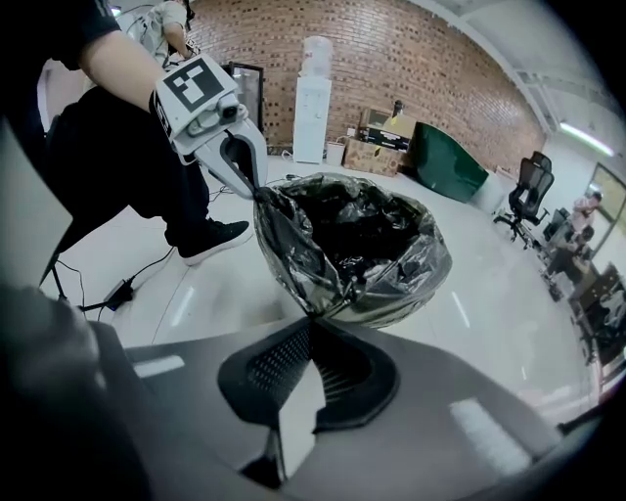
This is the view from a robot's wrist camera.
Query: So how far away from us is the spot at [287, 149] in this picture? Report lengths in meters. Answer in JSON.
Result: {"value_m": 1.68}
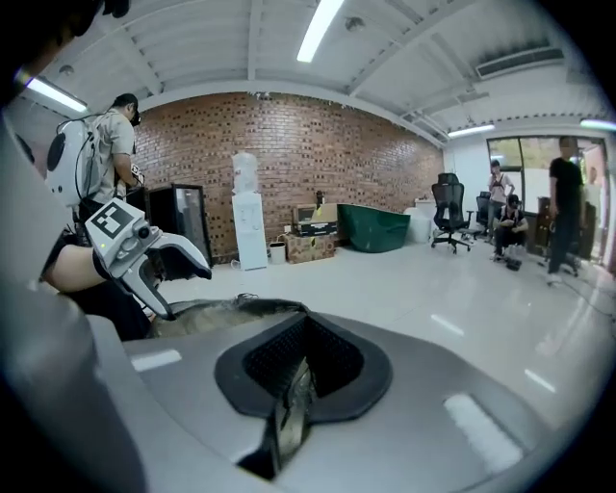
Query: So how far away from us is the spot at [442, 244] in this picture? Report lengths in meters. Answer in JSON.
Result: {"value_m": 2.09}
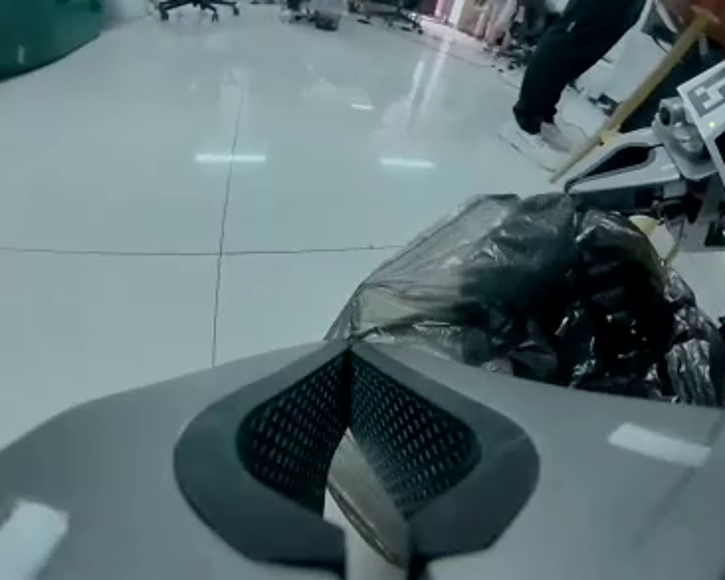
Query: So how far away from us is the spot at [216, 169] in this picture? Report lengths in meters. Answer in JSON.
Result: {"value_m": 0.59}
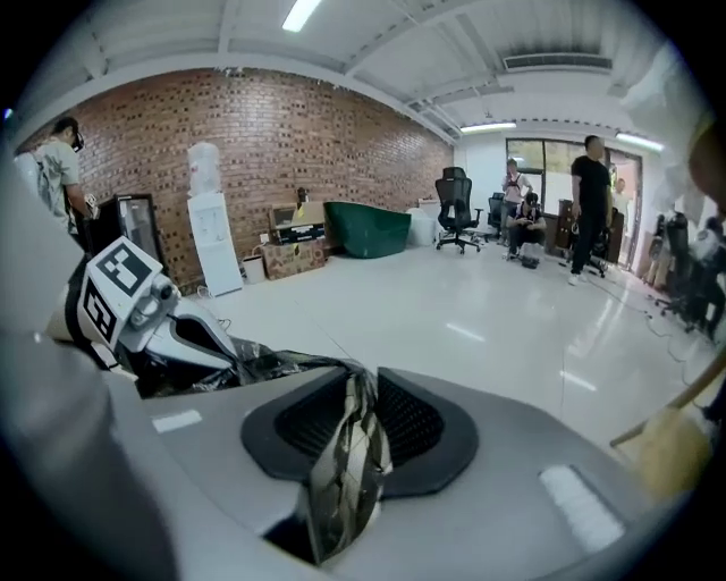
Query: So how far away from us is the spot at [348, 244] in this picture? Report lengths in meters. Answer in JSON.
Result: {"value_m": 2.02}
